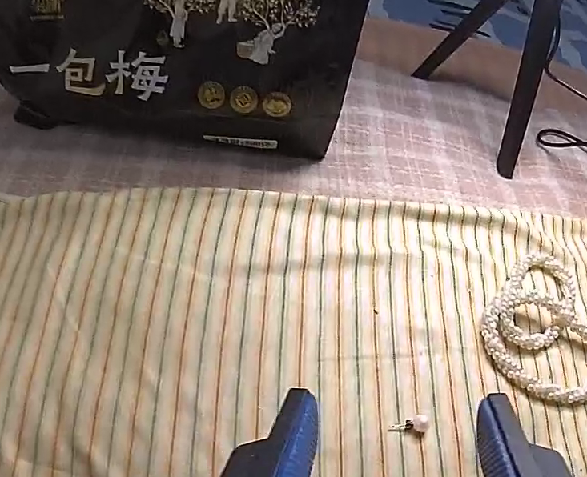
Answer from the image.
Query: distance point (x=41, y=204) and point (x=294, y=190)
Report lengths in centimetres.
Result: Straight line: 15.3 cm.
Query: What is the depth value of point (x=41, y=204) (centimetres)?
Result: Approximately 25.7 cm.
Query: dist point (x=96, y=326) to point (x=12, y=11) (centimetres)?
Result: About 20.0 cm, straight-line.
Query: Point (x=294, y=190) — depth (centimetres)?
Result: The depth is 30.3 cm.
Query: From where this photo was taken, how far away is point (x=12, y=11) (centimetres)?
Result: Looks like 24.7 cm.
